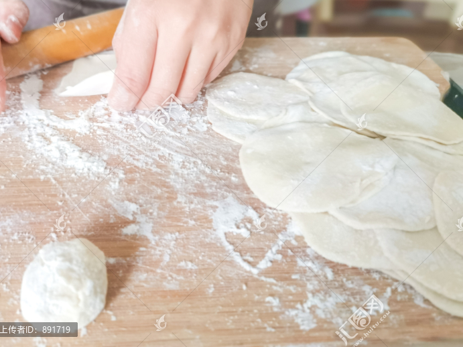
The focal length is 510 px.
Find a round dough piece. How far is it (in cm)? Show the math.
Position in the image: (313, 165)
Endpoints: (240, 164), (393, 167)
Apparent size = sqrt((393 - 240)**2 + (167 - 164)**2) = 153 px
True size ~ 8.7 cm
Depth = focal length * true size / apparent size = 510 * 8.7 / 153 = 29.0 cm
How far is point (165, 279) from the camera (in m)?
0.253
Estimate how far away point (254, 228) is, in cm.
27.5
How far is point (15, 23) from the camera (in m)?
0.339
